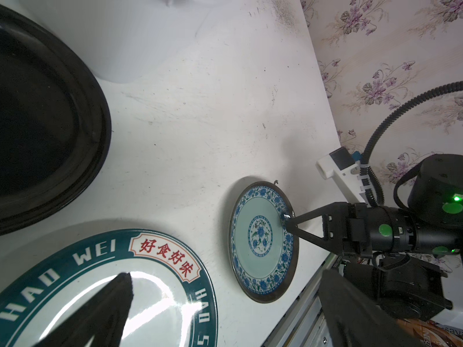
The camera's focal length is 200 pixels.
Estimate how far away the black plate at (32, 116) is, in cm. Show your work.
True span ~ 13.8 cm
Edge pixels: (32, 21), (32, 223)
Span in the image = 223 - 21 = 202 px
Distance from the camera = focal length * true span / span in the image = 200 * 13.8 / 202 = 13.7 cm
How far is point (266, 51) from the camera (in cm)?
40.1
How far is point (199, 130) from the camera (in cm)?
25.3
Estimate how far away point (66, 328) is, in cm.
6.2
